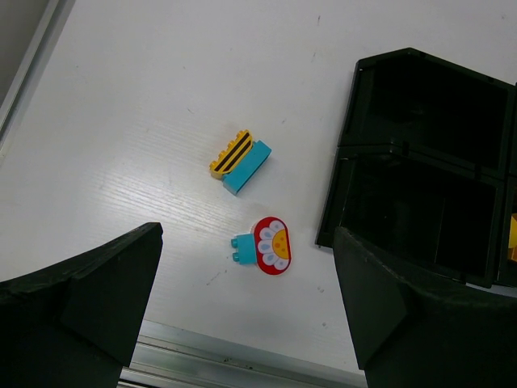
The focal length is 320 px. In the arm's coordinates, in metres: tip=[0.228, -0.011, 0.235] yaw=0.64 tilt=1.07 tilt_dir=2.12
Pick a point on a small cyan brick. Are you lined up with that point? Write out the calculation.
Small cyan brick: at (241, 248)
Going straight down, the gripper lands at: (220, 245)
Offset right in the image ≈ 0.022 m
Offset up in the image ≈ -0.004 m
Image right, in the arm's axes = (cos(yaw), sin(yaw)) = (cos(0.64), sin(0.64)) = (0.802, 0.597)
Image up, in the arm's axes = (-sin(yaw), cos(yaw)) = (-0.597, 0.802)
Move = offset right × image right + offset up × image up = 0.022 × (0.802, 0.597) + (-0.004) × (-0.597, 0.802) = (0.020, 0.010) m
New position = tip + move = (0.228, -0.011) + (0.020, 0.010) = (0.248, -0.001) m
Length of the move = √(0.020² + 0.010²) = 0.022 m
Lined up (within 0.02 m)? 0.022 ≥ 0.02, so no
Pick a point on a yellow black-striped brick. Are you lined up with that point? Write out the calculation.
Yellow black-striped brick: at (230, 152)
Going straight down, the gripper lands at: (220, 245)
Offset right in the image ≈ 0.006 m
Offset up in the image ≈ 0.102 m
Image right, in the arm's axes = (cos(yaw), sin(yaw)) = (cos(0.64), sin(0.64)) = (0.802, 0.597)
Image up, in the arm's axes = (-sin(yaw), cos(yaw)) = (-0.597, 0.802)
Move = offset right × image right + offset up × image up = 0.006 × (0.802, 0.597) + 0.102 × (-0.597, 0.802) = (-0.056, 0.085) m
New position = tip + move = (0.228, -0.011) + (-0.056, 0.085) = (0.172, 0.074) m
Length of the move = √((-0.056)² + 0.085²) = 0.102 m
Lined up (within 0.02 m)? 0.102 ≥ 0.02, so no
